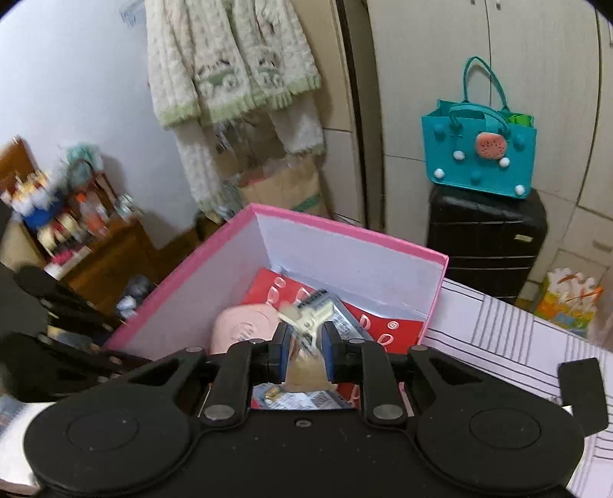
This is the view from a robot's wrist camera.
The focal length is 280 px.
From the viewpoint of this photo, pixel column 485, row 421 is 5cm away.
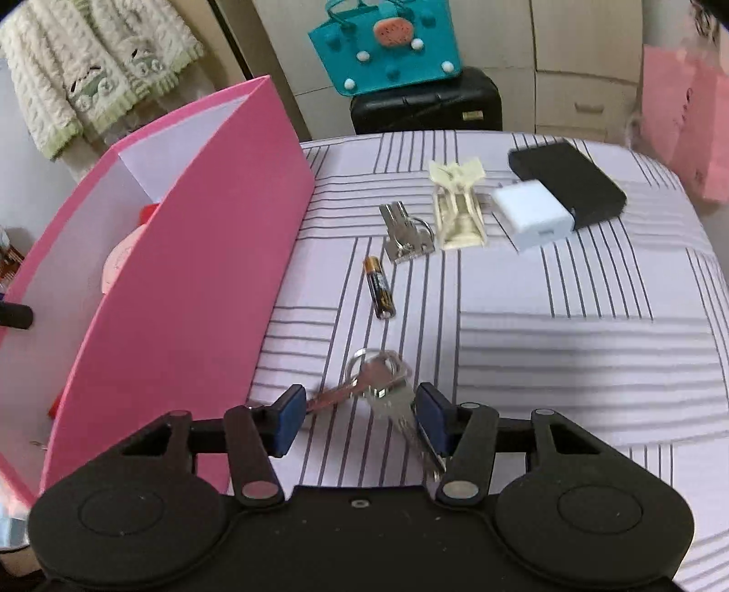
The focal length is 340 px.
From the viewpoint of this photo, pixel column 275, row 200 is 22cm away.
